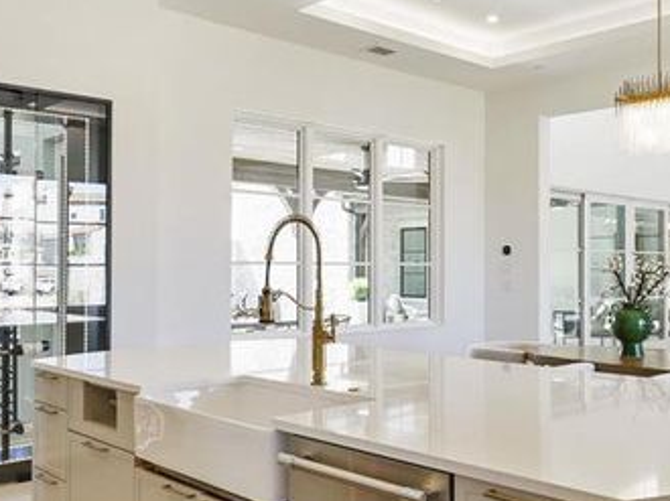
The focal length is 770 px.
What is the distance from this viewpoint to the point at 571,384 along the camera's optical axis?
8.26ft

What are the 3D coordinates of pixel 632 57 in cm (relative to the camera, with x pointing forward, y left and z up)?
(646, -252, 163)

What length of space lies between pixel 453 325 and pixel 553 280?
148cm

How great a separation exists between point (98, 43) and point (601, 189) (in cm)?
645

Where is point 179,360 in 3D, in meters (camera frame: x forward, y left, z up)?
(3.20, 0.64, -0.45)

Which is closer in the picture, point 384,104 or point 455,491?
point 455,491

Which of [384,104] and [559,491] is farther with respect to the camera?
[384,104]

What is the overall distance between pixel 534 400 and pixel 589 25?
196 inches

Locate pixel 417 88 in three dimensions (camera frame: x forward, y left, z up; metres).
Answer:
(7.31, -0.79, 1.54)

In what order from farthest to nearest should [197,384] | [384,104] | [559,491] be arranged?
[384,104] → [197,384] → [559,491]

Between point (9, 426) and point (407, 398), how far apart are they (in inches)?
129

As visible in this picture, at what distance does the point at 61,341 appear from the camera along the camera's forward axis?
478 cm

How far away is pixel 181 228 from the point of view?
18.2 feet

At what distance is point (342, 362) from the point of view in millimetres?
3086

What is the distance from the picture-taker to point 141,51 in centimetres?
507

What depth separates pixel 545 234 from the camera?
24.3 feet

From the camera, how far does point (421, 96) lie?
7.35 meters

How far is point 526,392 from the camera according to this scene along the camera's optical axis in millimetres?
2352

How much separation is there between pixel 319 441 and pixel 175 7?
435 cm

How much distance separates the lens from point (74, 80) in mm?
4750

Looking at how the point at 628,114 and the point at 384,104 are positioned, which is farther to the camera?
the point at 384,104

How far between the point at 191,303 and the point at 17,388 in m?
1.32

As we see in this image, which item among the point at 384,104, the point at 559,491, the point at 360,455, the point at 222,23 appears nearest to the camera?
the point at 559,491
